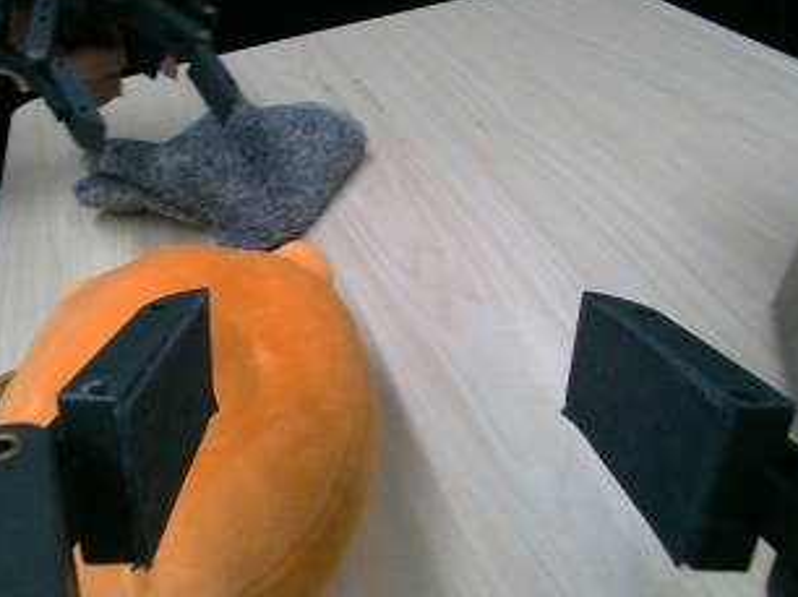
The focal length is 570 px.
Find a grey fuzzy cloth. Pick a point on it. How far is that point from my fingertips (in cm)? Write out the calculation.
Where the fingertips would meet: pixel (381, 317), depth ≈ 11.2 cm
Grey fuzzy cloth: pixel (241, 178), depth ≈ 35.5 cm
Forward = object depth - fingertip depth = 35.5 - 11.2 = 24.3 cm
Right of the fingertips ≈ -6.8 cm
Down from the fingertips ≈ -7.3 cm
Total distance = √(forward² + right² + down²) = √(24.3² + (-6.8)² + (-7.3)²) = 26.3 cm
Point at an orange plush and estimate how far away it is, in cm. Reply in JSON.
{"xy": [277, 488], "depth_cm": 14.1}
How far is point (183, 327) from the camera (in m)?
0.086
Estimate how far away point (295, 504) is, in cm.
14.3
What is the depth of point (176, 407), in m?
0.082
